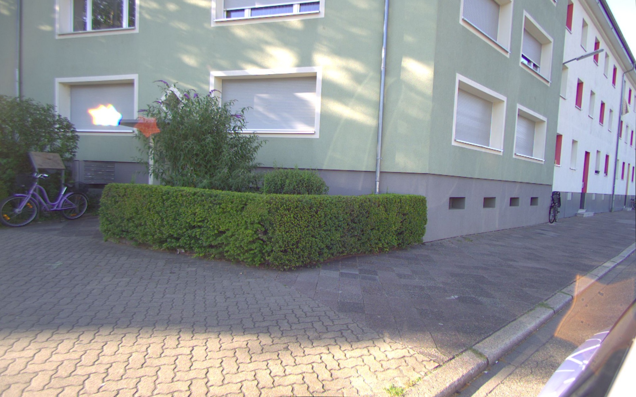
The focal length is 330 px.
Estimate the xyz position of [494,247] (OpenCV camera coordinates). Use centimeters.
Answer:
(426, 120, 774)

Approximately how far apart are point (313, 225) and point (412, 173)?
3.61 m

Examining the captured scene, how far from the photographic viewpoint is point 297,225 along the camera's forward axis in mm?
4843

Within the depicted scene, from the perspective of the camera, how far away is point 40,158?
7526 millimetres

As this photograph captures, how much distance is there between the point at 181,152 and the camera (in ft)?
20.2

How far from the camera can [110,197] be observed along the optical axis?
566 cm

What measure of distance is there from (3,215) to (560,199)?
1886 centimetres

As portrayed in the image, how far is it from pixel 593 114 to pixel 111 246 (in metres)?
23.4

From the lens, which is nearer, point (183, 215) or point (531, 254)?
point (183, 215)

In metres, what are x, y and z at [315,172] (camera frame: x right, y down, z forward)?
(0.04, -0.46, 7.01)

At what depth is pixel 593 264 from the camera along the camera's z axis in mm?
6564

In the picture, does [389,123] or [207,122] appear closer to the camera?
[207,122]

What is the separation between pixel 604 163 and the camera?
20792mm

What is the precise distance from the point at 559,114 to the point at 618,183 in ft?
49.4

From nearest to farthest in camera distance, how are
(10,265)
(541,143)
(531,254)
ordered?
1. (10,265)
2. (531,254)
3. (541,143)

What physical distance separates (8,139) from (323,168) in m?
7.35

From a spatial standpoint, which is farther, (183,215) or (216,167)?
(216,167)

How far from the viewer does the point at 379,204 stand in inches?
253

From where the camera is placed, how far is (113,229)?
5.71 metres

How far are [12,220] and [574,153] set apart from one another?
22471 millimetres

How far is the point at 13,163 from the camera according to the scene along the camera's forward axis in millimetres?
7390

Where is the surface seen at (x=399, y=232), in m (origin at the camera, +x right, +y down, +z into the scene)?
(1.81, 0.77, 6.92)

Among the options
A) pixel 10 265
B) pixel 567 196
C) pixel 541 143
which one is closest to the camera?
pixel 10 265
